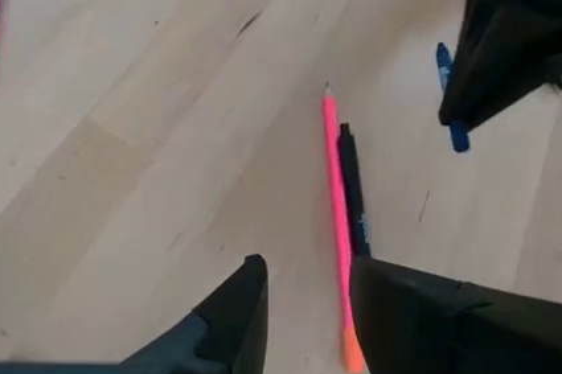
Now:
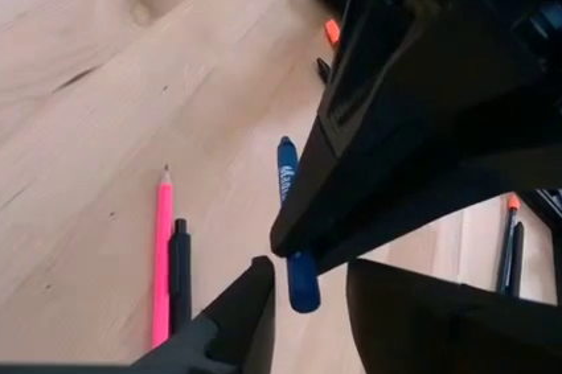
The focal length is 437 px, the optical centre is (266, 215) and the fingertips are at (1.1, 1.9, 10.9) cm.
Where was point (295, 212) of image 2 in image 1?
[453, 96]
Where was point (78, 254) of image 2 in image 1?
[271, 158]
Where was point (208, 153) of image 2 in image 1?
[361, 66]
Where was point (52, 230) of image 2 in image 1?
[249, 142]
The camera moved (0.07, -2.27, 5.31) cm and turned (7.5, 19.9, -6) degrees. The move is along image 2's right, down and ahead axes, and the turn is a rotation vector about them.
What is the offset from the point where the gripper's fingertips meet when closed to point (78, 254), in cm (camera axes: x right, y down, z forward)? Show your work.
In image 1: (271, 158)
Lens distortion: small
Corrected for the turn = (271, 158) rotated by (-7.5, -19.9, 6) degrees = (117, 207)
Parallax in y = 207 - 254 = -47 px
Pixels from centre = 207 - 215 = -8 px
Depth = (focal length · move down - pixels from centre · move ahead) / parallax = (437 · (-2.27) - (-8) · 5.31) / (-47) = (-991.99 - (-42.48)) / (-47) = -949.51 / (-47) = 20.2 cm
Right of the camera = (x - centre x) · depth / focal length = (78 - 266) · 20.2 / 437 = -8.7 cm
Down from the camera = (y - centre y) · depth / focal length = (254 - 215) · 20.2 / 437 = 1.8 cm
Offset = (right, down, depth) - fingertips = (-8.7, 1.8, 20.2) - (1.1, 1.9, 10.9) = (-9.8, -0.1, 9.3) cm
Is that point where the fingertips would close? no
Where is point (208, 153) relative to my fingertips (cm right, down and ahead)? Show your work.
In image 1: (361, 66)
Lens distortion: small
Corrected for the turn = (361, 66) rotated by (-7.5, -19.9, 6) degrees = (218, 132)
Parallax in y = 132 - 153 = -21 px
Pixels from centre = 132 - 215 = -83 px
Depth = (focal length · move down - pixels from centre · move ahead) / parallax = (437 · (-2.27) - (-83) · 5.31) / (-21) = (-991.99 - (-440.73)) / (-21) = -551.26 / (-21) = 26.3 cm
Right of the camera = (x - centre x) · depth / focal length = (208 - 266) · 26.3 / 437 = -3.5 cm
Down from the camera = (y - centre y) · depth / focal length = (153 - 215) · 26.3 / 437 = -3.7 cm
Offset = (right, down, depth) - fingertips = (-3.5, -3.7, 26.3) - (1.1, 1.9, 10.9) = (-4.6, -5.6, 15.4) cm
Is that point where the fingertips would close? no
